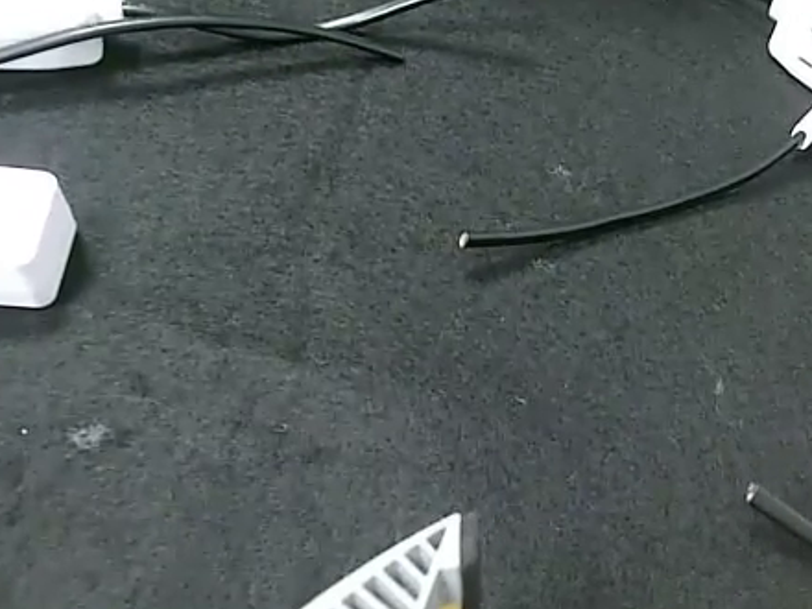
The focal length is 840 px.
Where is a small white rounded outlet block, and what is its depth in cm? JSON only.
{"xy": [8, 216], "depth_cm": 20.1}
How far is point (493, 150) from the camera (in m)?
0.264
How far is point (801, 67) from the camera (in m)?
0.305
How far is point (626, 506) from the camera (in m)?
0.207
